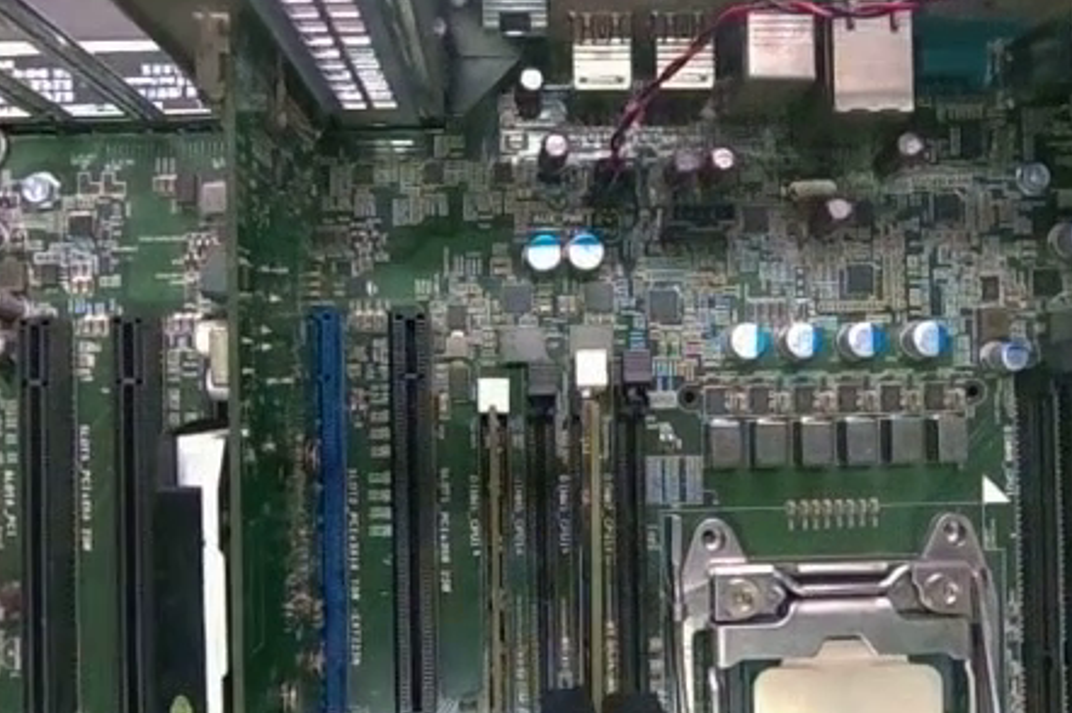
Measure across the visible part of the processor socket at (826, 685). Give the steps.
Real size ≈ 7.4 cm
Edge pixels: (674, 687), (1001, 683)
Apparent size = sqrt((1001 - 674)^2 + (687 - 683)^2) = 327 px
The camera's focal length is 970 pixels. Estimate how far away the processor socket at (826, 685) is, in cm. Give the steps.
Depth = focal length * real size / apparent size = 970 * 7.4 / 327 = 22.0 cm
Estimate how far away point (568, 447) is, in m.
0.217
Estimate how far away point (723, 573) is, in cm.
21.7
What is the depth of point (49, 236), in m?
0.218
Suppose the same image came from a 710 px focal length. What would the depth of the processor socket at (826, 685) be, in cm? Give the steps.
Depth = focal length * real size / apparent size = 710 * 7.4 / 327 = 16.1 cm
